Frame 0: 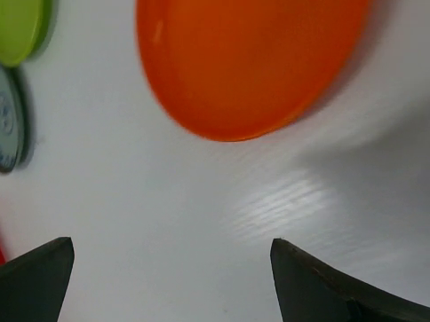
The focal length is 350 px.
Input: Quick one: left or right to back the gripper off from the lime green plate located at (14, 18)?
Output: Right
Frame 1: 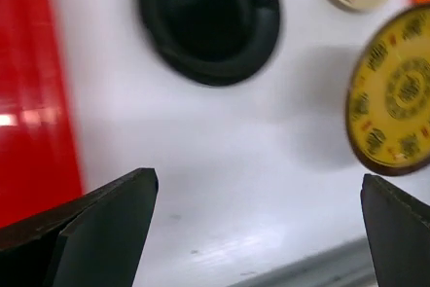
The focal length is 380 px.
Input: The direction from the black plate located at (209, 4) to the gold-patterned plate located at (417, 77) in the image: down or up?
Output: Down
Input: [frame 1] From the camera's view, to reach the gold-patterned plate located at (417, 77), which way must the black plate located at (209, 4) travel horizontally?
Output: Right
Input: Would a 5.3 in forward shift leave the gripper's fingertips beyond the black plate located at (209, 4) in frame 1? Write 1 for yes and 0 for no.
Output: 0
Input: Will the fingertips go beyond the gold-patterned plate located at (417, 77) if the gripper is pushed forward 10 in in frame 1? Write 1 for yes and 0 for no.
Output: 1
